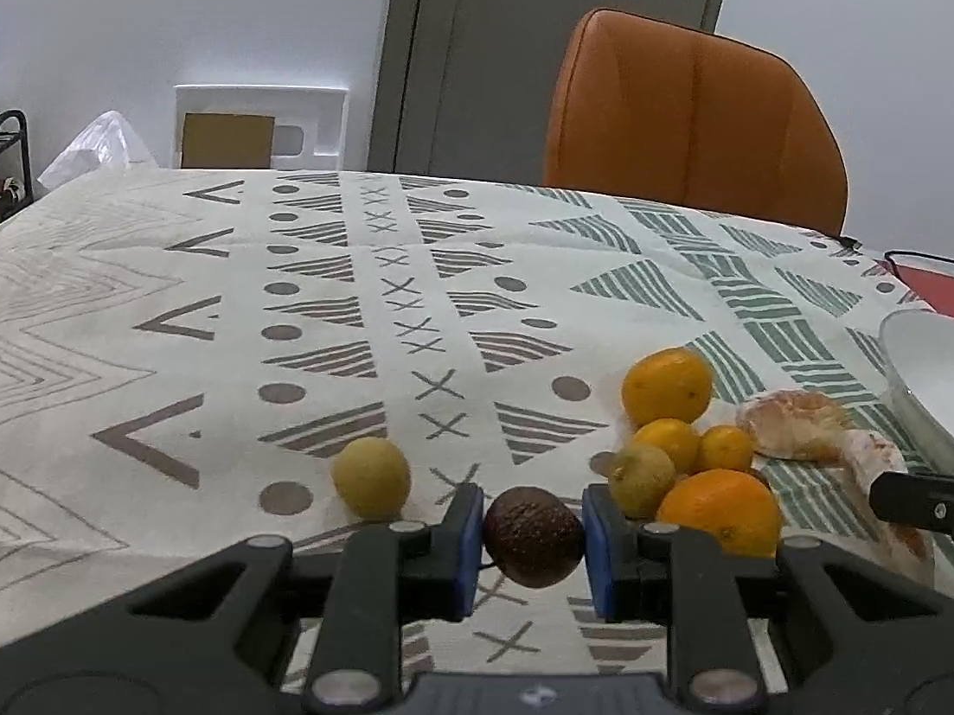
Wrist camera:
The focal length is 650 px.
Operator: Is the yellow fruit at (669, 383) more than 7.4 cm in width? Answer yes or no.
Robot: No.
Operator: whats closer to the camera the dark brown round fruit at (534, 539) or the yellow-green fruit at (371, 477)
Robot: The dark brown round fruit.
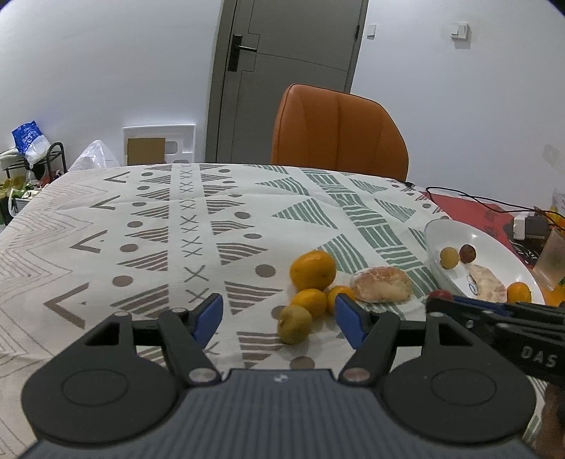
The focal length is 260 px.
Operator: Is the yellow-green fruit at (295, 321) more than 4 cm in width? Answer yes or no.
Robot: No.
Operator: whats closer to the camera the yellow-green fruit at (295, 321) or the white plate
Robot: The yellow-green fruit.
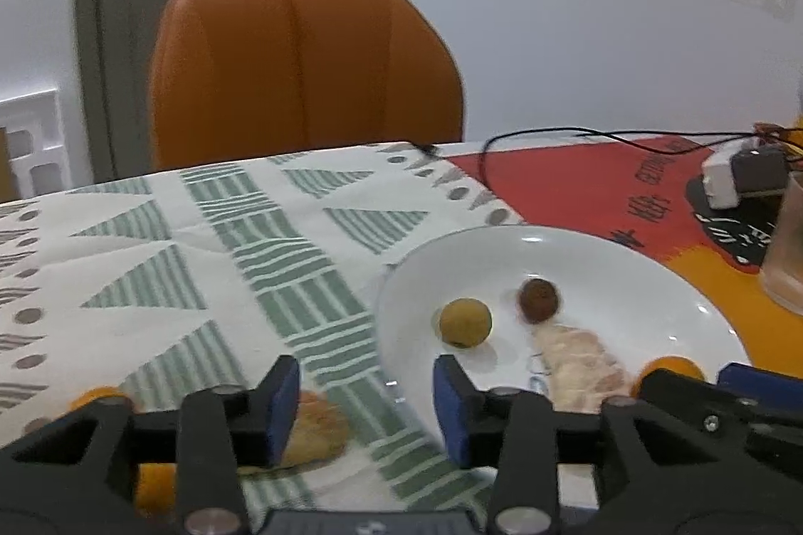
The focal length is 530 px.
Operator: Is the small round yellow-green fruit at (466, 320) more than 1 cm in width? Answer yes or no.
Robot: Yes.
